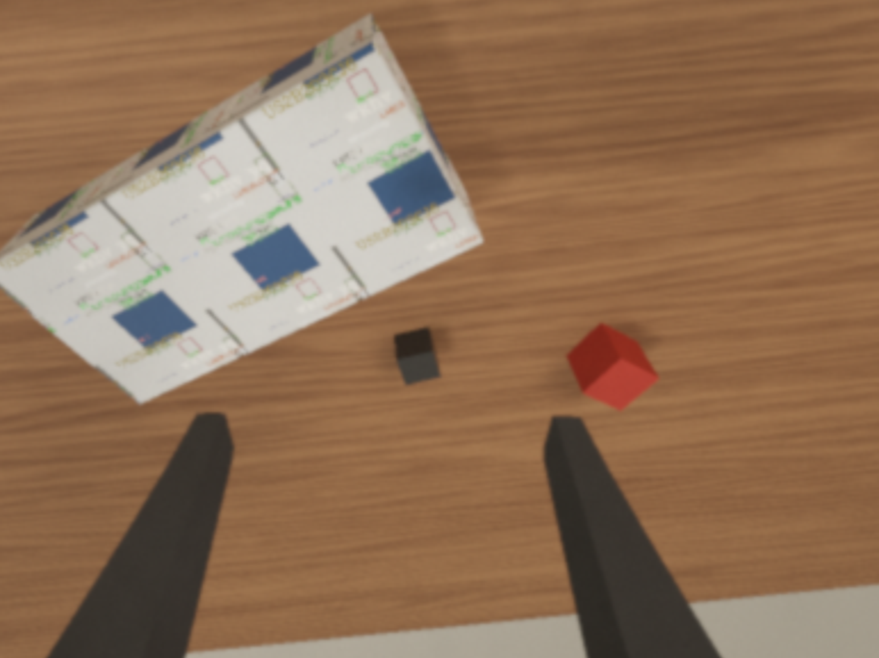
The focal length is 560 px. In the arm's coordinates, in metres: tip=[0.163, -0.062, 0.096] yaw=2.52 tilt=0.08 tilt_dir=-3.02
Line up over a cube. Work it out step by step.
Cube: pixel (417, 356)
Spot straight below the gripper: (375, 205)
Gap right in the picture: about 0.022 m
Gap up in the picture: about -0.107 m
Picture right, in the arm's axes = (cos(yaw), sin(yaw)) = (cos(2.52), sin(2.52)) = (-0.813, 0.582)
Picture up, in the arm's axes = (-sin(yaw), cos(yaw)) = (-0.582, -0.813)
Move = gap right * picture right + gap up * picture up = 0.022 * (-0.813, 0.582) + (-0.107) * (-0.582, -0.813) = (0.044, 0.100) m
Goal = tip + move = (0.163, -0.062) + (0.044, 0.100) = (0.207, 0.038) m
Length of the move = sqrt(0.044^2 + 0.100^2) = 0.109 m
Lined up to begin with (within 0.02 m)? 0.109 >= 0.02, so no
